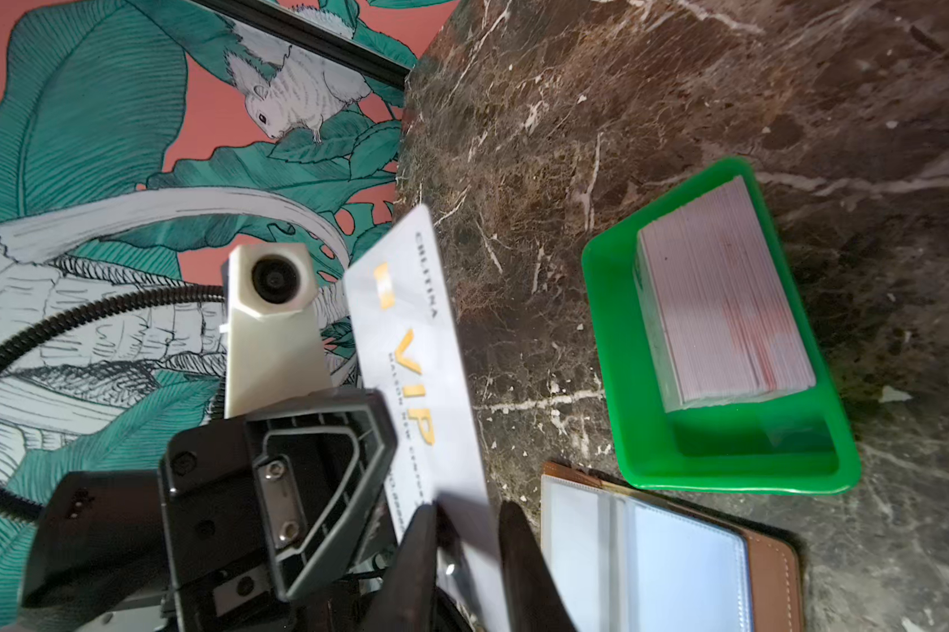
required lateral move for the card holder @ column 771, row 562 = right
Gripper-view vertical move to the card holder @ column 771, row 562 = down
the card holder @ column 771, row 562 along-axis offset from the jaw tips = 3.9 cm
